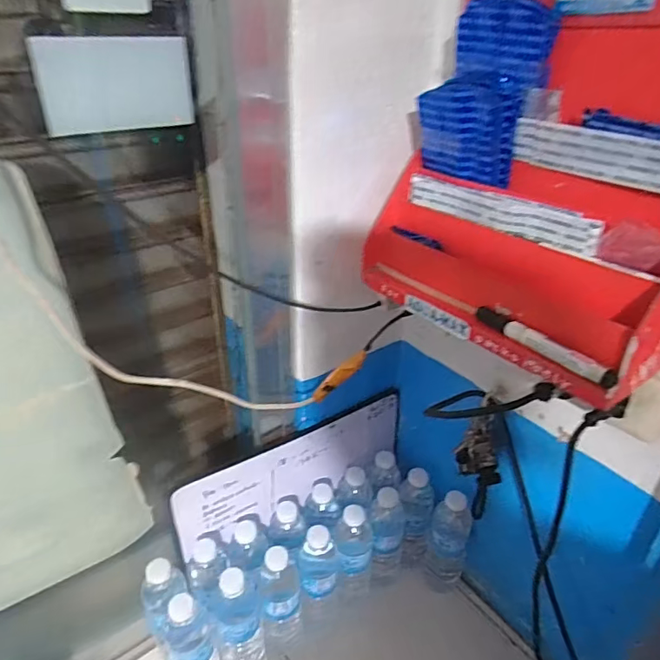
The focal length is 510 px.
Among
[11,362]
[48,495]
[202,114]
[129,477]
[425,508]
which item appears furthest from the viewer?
[425,508]

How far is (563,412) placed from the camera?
0.595m

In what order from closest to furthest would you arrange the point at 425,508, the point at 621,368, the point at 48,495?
the point at 621,368 → the point at 48,495 → the point at 425,508

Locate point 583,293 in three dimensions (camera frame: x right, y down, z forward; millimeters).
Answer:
(219, -31, 437)

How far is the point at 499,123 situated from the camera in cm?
49.1

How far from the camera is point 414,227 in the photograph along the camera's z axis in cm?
56.8

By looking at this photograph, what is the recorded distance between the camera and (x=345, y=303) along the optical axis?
65.8 centimetres

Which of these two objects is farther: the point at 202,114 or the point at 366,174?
the point at 202,114

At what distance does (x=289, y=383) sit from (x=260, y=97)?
0.369 m

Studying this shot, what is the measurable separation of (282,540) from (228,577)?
10.6 cm

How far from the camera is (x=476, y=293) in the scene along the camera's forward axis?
20.07 inches

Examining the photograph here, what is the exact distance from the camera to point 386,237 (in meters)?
0.582

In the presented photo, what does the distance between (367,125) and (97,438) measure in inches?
18.79

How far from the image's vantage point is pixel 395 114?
606 millimetres

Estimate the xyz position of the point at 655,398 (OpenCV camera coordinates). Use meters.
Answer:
(0.295, 0.062, 0.459)

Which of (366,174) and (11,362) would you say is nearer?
(11,362)

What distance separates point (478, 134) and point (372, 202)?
0.541 ft

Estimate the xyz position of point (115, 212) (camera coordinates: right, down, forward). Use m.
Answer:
(-0.313, -0.172, 0.739)

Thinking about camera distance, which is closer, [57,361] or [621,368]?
[621,368]

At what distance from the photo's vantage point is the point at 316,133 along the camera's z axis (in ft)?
1.824

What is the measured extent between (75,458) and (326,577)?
390 mm

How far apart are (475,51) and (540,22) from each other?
0.231 feet

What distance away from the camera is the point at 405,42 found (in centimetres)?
57.4
